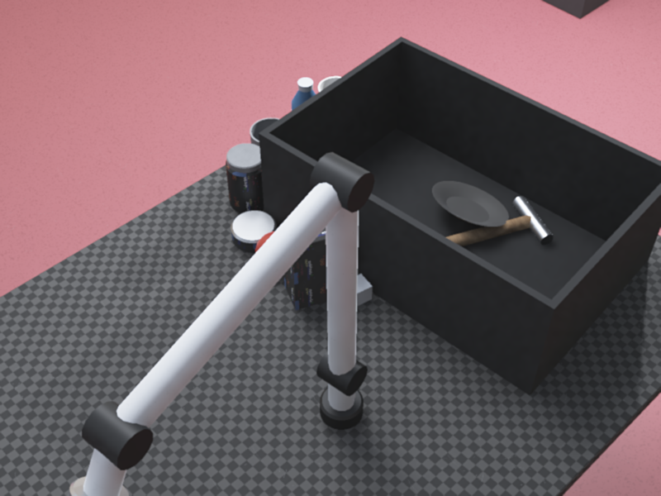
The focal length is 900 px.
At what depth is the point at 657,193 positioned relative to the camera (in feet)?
4.841

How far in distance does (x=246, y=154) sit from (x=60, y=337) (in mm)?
471

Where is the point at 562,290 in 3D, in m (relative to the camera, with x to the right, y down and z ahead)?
(0.341, 0.063, 1.333)

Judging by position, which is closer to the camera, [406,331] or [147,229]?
[406,331]

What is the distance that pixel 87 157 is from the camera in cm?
287.6

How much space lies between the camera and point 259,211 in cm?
171.2

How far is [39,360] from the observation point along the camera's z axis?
1.516 m

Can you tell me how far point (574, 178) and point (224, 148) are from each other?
1481mm

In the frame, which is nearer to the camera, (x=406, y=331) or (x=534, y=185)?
(x=406, y=331)

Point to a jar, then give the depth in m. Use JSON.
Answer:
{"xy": [244, 178], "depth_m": 1.680}

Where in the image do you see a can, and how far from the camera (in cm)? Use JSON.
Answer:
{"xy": [251, 229], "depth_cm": 167.9}

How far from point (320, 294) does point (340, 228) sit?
487mm

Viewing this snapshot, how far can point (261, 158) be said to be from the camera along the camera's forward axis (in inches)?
63.81

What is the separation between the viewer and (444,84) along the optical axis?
5.784 ft

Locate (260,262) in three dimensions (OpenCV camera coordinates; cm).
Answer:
(-8.0, 1.6, 103.2)

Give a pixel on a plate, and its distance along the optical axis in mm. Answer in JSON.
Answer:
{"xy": [470, 203], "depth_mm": 1753}

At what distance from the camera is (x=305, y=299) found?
157.9 centimetres

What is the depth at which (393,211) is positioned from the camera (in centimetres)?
144.7

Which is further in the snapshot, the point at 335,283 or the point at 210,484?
the point at 210,484

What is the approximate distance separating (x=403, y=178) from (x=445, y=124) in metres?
0.137
